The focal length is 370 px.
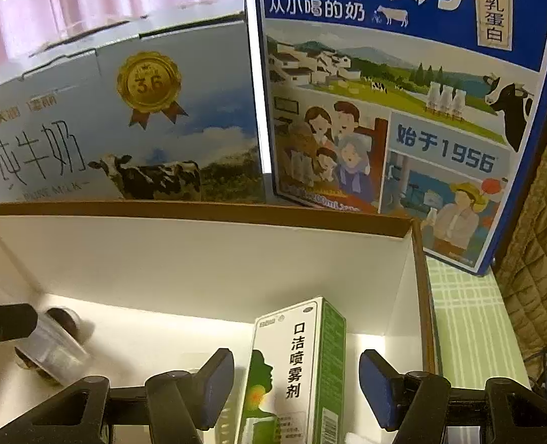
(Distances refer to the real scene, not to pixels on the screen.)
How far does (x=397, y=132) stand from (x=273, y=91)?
0.112m

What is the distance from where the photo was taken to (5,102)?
9.03 inches

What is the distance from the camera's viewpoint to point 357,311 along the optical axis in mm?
243

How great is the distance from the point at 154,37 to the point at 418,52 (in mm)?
173

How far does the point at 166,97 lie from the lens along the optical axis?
251 millimetres

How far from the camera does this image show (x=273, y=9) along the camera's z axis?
0.262 metres

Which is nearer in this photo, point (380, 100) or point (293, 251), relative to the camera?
point (293, 251)

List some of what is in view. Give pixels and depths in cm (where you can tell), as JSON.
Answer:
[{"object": "clear case", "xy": [51, 347]}, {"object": "white box", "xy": [197, 216], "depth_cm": 21.5}]

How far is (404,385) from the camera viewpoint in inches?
3.63

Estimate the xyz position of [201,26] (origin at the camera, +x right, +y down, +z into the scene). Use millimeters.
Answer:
(-48, -129, 220)

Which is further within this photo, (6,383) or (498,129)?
(6,383)

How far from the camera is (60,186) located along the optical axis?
28.9 cm

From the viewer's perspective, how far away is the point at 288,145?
0.342 m

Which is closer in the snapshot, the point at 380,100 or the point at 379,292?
the point at 379,292

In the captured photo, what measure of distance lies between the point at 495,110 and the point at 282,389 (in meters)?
0.220

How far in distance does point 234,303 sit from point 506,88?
0.237 metres

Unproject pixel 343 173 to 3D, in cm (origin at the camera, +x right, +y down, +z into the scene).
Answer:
(6.0, -4.3, 32.3)

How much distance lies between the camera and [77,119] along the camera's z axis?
0.252 m
